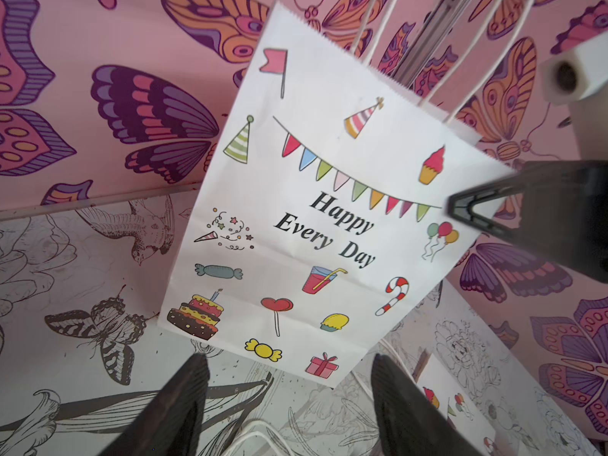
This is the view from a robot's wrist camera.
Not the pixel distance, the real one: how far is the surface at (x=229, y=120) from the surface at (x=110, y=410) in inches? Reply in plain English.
The segment joining the surface at (x=229, y=120) and the surface at (x=110, y=410) has a length of 9.9 inches.
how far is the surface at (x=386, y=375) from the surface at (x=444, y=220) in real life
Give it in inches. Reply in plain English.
The real-world distance between the surface at (x=444, y=220) and the surface at (x=386, y=375) is approximately 6.2 inches.
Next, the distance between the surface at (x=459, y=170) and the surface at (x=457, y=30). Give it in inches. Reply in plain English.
Between the surface at (x=459, y=170) and the surface at (x=457, y=30), the distance is 18.8 inches.
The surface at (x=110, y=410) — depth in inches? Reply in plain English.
In this image, the depth of the surface at (x=110, y=410) is roughly 8.6 inches.
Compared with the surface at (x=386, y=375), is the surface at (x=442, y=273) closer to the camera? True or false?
false
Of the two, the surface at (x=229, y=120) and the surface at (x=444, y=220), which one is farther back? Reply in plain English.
In this photo, of the surface at (x=229, y=120) and the surface at (x=444, y=220), the more distant one is the surface at (x=444, y=220).
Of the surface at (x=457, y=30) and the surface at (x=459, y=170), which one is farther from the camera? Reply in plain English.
Out of the surface at (x=459, y=170) and the surface at (x=457, y=30), the one further from the camera is the surface at (x=457, y=30).
